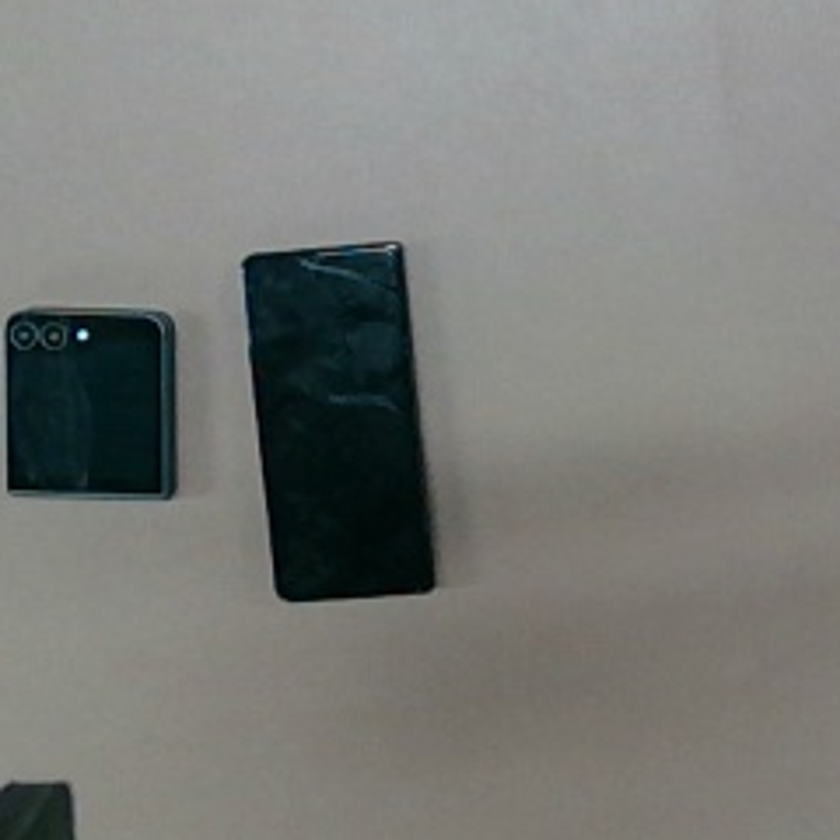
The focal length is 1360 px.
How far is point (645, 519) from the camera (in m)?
0.61
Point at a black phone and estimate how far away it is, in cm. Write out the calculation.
Position in the image: (330, 320)
Edges: (321, 251), (356, 596)
Size in pixels = sqrt((356 - 321)^2 + (596 - 251)^2) = 347 px
Actual size ≈ 15.5 cm
Distance = focal length * actual size / size in pixels = 1360 * 15.5 / 347 = 60.7 cm
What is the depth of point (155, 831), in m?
0.63
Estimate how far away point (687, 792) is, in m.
0.62
